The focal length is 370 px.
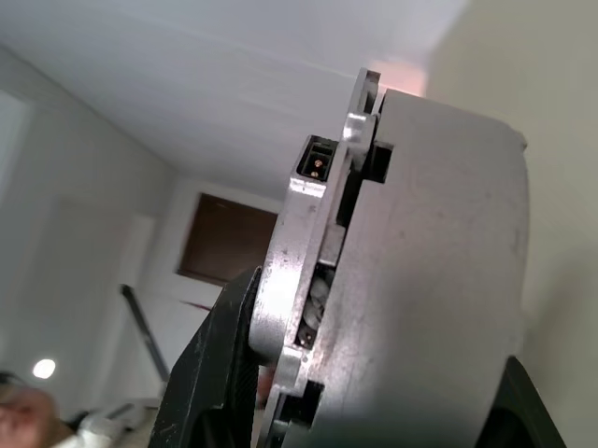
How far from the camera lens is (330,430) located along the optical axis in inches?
2.30

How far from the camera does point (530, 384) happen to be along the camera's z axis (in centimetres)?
6.2

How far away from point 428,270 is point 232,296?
0.130ft

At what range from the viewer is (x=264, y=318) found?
0.068 meters

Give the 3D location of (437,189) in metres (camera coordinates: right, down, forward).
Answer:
(0.024, -0.006, 0.063)

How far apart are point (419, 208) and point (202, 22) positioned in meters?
0.914

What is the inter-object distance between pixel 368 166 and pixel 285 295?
28 millimetres

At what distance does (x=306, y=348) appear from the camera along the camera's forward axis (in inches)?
2.43

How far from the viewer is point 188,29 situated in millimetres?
854

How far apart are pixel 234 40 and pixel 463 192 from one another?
911 millimetres

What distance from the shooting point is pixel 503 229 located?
61 millimetres

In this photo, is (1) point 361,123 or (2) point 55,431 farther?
(2) point 55,431

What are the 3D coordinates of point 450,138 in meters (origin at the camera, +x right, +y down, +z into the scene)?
(0.029, -0.016, 0.068)

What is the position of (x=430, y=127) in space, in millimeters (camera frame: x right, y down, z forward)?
(25, -18, 69)

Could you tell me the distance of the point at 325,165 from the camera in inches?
2.98

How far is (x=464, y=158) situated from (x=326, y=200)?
0.085 feet

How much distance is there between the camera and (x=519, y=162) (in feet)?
0.218

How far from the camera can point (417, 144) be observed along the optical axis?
2.63 inches

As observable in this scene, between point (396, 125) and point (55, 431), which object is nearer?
point (396, 125)

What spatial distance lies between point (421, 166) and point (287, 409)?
0.156 feet

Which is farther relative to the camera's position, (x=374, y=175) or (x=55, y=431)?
(x=55, y=431)
